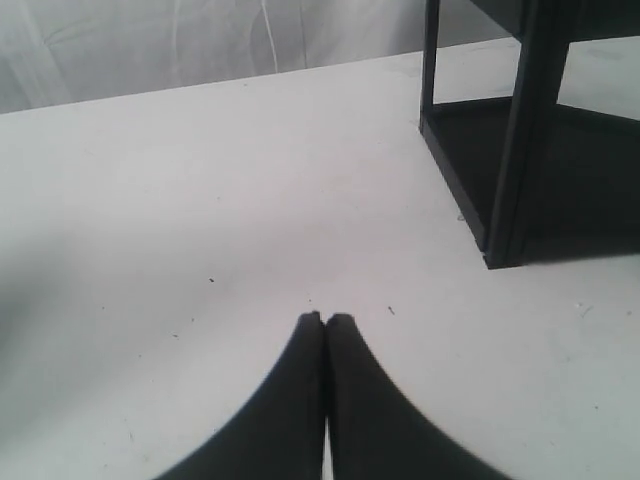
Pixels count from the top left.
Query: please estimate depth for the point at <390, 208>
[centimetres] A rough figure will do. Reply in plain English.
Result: The point at <390, 208> is at a depth of 42 centimetres.
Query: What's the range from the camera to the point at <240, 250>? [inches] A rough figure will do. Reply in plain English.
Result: The range from the camera to the point at <240, 250> is 15 inches.
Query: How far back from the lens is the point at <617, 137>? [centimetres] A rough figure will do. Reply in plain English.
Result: The z-distance from the camera to the point at <617, 137> is 45 centimetres.
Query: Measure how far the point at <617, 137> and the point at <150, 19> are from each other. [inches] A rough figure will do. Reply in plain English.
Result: The distance of the point at <617, 137> from the point at <150, 19> is about 23 inches.
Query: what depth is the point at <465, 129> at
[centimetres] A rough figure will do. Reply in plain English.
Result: Relative to the camera, the point at <465, 129> sits at a depth of 47 centimetres.
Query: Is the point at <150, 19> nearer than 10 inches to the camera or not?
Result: no
